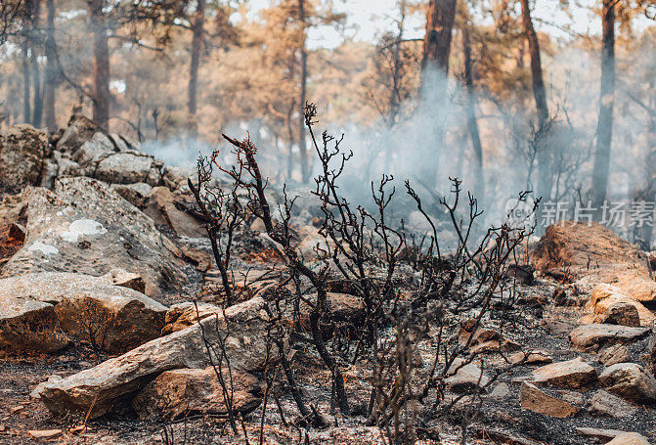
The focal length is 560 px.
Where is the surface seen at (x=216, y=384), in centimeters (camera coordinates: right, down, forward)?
(-51, 74, 258)

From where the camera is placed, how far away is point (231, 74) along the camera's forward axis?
78.1 feet

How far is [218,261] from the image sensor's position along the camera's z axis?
261 cm

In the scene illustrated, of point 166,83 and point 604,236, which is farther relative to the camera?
point 166,83

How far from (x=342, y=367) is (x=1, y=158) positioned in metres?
5.53

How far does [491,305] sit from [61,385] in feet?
11.4

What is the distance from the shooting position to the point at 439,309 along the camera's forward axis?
6.66 ft

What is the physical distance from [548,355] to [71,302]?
316cm

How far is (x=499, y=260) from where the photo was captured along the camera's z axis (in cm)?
271

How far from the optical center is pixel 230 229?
102 inches

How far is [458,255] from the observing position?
2975 millimetres

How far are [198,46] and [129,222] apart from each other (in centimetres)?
1578

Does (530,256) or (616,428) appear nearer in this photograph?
(616,428)

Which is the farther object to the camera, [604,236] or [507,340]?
[604,236]

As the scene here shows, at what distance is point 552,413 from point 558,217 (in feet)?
42.2

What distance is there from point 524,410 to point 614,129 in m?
31.3

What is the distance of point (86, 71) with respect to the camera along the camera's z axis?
22304 mm

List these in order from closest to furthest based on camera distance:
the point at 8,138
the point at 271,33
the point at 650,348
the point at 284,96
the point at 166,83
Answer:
the point at 650,348 → the point at 8,138 → the point at 271,33 → the point at 284,96 → the point at 166,83

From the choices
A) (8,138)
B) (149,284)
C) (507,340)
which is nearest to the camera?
(507,340)

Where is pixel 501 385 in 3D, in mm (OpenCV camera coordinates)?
(1019, 961, 3315)

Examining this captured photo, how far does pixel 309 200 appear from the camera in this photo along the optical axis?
11644 millimetres

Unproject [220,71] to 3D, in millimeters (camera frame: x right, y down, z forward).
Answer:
(-4765, -6677, 24772)

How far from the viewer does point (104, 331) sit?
336 cm
